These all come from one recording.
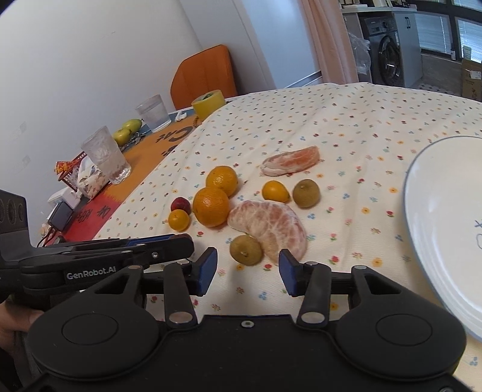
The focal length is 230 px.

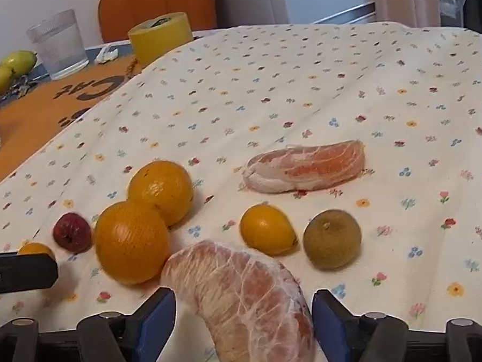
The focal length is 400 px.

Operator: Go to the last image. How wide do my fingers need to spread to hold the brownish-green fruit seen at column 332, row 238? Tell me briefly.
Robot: Maybe 27 millimetres.
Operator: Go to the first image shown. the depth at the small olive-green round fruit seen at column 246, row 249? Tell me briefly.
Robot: Maybe 187 millimetres.
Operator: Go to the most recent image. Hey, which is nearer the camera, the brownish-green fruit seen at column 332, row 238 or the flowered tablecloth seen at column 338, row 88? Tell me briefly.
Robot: The brownish-green fruit.
